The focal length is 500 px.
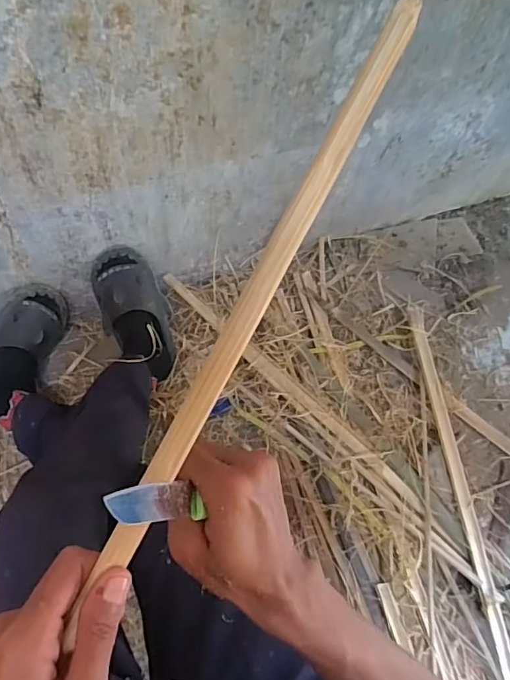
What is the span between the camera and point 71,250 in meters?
0.978

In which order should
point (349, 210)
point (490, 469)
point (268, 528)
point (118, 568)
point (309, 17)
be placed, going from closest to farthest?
point (118, 568) → point (268, 528) → point (309, 17) → point (490, 469) → point (349, 210)

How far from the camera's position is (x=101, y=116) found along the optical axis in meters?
0.768

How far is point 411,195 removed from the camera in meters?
1.335

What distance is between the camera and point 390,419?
104.3 centimetres

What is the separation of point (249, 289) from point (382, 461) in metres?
0.809

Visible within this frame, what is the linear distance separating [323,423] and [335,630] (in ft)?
2.242

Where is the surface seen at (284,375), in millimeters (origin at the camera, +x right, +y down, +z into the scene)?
(62, 75, 1054)

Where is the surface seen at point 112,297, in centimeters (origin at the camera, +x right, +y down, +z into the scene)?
(-28.0, -8.4, 97.2)

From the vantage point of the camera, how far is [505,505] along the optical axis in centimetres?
100.5

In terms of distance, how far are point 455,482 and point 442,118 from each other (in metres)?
0.770

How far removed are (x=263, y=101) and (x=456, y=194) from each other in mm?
756

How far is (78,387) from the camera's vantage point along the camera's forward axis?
1.034 metres

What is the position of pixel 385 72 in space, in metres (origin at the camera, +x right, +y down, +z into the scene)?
(0.074, -0.151, 0.286)

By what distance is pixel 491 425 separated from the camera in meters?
1.076

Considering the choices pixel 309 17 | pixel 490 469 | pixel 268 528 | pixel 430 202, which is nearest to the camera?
pixel 268 528

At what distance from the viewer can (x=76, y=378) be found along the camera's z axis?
1046 millimetres

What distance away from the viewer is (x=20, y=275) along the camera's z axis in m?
0.974

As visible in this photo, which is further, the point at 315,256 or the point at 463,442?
the point at 315,256

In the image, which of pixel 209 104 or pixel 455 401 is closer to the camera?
pixel 209 104

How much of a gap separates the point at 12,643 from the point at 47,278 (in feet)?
2.886

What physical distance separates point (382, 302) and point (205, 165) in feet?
1.811
